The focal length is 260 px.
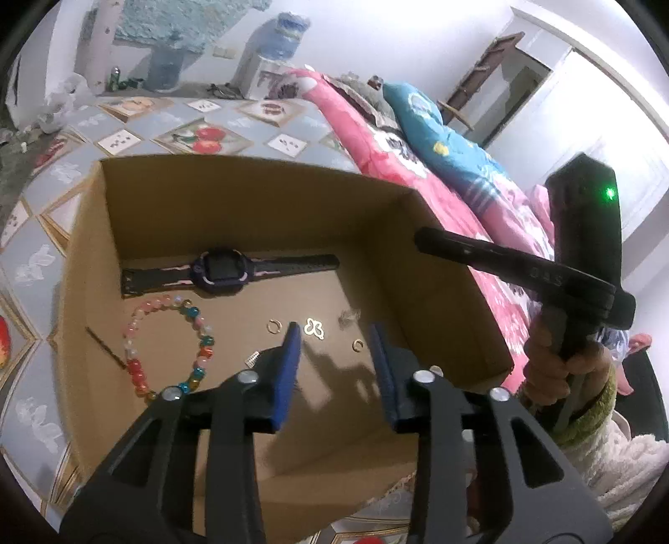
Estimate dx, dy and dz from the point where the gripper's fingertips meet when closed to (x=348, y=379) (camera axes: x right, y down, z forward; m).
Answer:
(0.011, 0.072, 0.096)

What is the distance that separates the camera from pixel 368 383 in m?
0.233

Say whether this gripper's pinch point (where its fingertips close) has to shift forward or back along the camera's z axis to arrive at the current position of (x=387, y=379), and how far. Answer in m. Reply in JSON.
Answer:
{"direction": "back", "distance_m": 0.052}

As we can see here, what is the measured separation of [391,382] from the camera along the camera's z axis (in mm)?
77

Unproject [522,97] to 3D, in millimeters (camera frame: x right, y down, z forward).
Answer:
(2601, -2352, 2271)

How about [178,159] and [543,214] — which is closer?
[178,159]

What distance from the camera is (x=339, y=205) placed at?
0.248 metres

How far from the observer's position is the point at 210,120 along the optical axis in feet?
1.197

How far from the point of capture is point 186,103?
1.189 feet

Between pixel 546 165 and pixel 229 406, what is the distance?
2877 mm

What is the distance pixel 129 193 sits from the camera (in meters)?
0.133

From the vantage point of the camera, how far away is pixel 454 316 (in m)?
0.238

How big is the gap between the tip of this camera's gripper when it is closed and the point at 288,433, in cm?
11.5

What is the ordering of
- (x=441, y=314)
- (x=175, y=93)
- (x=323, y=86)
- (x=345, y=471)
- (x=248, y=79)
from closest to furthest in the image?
(x=345, y=471) < (x=441, y=314) < (x=323, y=86) < (x=175, y=93) < (x=248, y=79)

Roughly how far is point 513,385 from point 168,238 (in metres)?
0.483

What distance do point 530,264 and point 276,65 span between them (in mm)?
1996

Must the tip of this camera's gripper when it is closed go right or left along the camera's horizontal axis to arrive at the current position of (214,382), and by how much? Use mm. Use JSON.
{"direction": "left", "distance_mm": 94}

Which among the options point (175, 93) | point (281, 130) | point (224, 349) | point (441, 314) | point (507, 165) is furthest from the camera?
point (507, 165)

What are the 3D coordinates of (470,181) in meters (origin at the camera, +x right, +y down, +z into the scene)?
(0.365, -0.231, 0.607)

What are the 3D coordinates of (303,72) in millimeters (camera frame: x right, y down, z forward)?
(-112, -651, 679)

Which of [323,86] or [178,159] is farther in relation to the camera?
[323,86]

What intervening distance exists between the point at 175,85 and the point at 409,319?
209.1 centimetres

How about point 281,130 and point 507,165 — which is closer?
point 281,130

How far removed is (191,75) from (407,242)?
2113 millimetres

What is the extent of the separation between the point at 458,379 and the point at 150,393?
286 millimetres

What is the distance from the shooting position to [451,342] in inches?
9.53

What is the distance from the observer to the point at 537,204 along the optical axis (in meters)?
0.745
